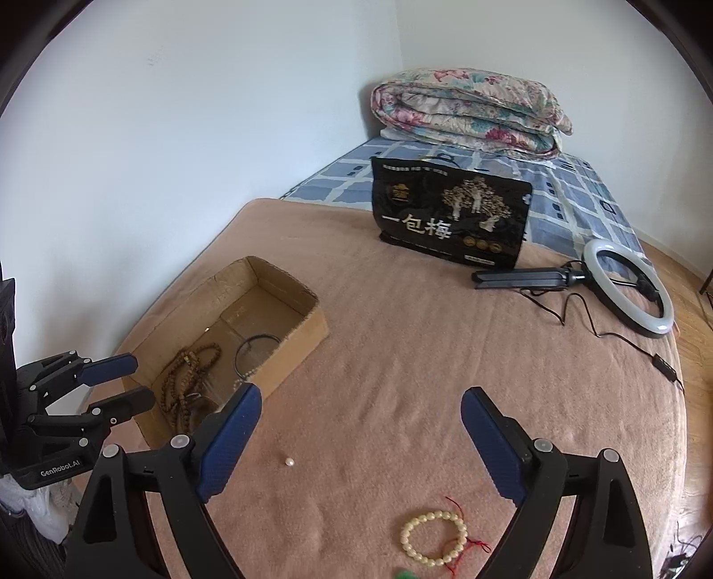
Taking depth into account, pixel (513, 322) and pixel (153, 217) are 63 cm apart.
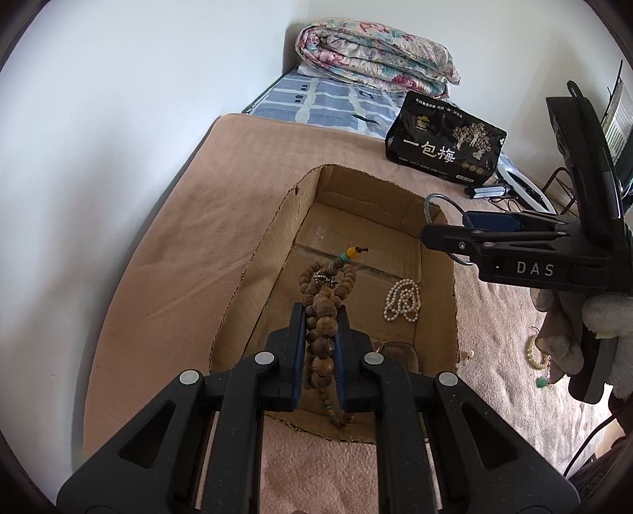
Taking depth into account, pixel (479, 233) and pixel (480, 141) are 39 cm apart.
